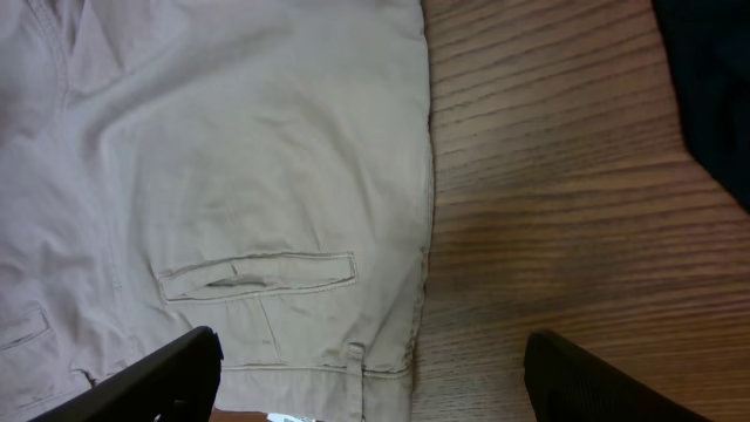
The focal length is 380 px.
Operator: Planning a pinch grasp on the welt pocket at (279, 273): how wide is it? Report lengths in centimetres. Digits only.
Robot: 2.9
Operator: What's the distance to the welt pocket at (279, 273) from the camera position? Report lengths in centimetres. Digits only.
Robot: 27.6
